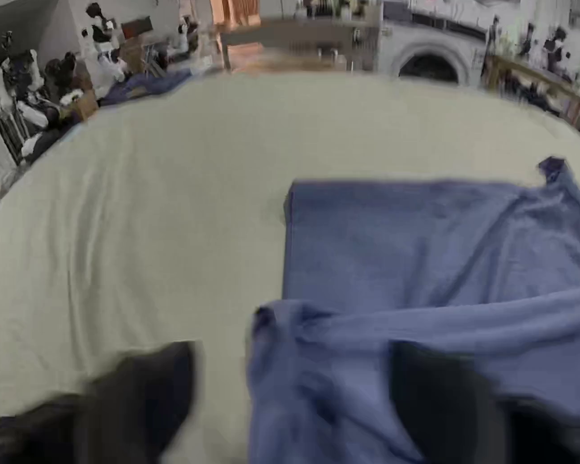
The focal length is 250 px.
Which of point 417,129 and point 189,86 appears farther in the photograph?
point 189,86

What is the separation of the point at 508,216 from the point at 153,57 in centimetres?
439.3

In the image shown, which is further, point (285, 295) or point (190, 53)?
point (190, 53)

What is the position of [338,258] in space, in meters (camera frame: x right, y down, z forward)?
(0.044, 0.024, 0.226)

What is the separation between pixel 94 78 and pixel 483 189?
16.293 ft

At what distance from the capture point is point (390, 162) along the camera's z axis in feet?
1.116

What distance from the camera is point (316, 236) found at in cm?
24.2

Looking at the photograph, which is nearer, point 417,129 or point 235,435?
point 235,435

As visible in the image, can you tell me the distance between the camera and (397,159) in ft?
1.136

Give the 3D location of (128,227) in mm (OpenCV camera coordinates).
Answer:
(-195, -5, 268)

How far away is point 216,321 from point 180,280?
0.057m

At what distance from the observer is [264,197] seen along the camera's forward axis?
295 mm

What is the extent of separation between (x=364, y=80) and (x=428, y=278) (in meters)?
0.710

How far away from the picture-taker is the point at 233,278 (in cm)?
22.2

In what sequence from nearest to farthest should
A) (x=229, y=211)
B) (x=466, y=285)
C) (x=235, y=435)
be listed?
1. (x=235, y=435)
2. (x=466, y=285)
3. (x=229, y=211)

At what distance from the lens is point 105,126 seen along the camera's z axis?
20.67 inches

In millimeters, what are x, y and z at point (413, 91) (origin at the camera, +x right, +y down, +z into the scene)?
(359, -407, 613)

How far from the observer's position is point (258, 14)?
4290mm

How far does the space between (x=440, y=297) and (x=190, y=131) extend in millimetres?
469

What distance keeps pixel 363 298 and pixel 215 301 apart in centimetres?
12.4

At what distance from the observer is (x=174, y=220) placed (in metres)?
0.273

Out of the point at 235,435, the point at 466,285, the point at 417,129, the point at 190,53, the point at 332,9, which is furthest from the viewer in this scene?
the point at 190,53

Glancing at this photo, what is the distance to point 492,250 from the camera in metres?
0.212
